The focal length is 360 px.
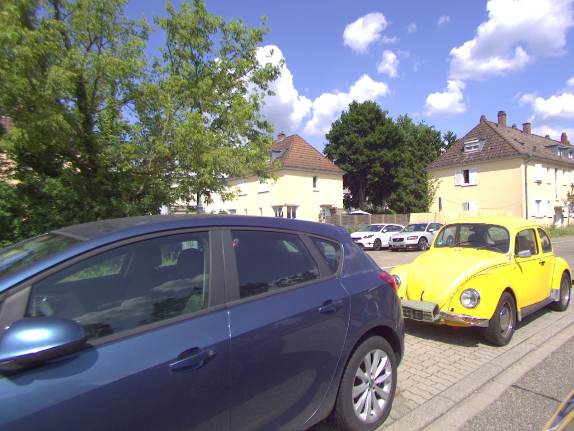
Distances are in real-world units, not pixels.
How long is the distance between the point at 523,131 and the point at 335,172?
1960 cm

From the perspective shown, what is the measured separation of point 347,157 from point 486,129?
15064 mm

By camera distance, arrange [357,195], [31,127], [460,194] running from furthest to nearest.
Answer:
[357,195]
[460,194]
[31,127]

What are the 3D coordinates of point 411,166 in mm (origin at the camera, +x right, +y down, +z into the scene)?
(18600, -7031, 52319)

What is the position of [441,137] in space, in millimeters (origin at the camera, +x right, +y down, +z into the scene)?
(21896, -10685, 49561)

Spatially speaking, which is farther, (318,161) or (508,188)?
(318,161)

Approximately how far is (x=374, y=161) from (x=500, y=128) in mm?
12092

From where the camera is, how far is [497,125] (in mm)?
32577

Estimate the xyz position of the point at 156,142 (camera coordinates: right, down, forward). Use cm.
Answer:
(-342, -184, 950)

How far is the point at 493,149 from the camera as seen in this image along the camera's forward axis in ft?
99.2

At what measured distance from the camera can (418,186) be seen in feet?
162

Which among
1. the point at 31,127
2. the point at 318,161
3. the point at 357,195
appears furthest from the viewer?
the point at 357,195

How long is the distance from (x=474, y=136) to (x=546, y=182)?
7171mm

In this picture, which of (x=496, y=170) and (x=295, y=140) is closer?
(x=496, y=170)

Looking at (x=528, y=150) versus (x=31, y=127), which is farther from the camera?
(x=528, y=150)

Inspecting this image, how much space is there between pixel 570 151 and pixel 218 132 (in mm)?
40014

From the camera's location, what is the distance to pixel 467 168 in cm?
3483

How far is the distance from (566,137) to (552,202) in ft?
54.5

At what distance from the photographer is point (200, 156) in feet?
30.0

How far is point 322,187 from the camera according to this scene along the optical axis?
35457 millimetres

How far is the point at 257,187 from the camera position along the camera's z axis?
119ft

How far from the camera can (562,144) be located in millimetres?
33913

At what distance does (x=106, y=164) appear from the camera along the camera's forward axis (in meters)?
11.1
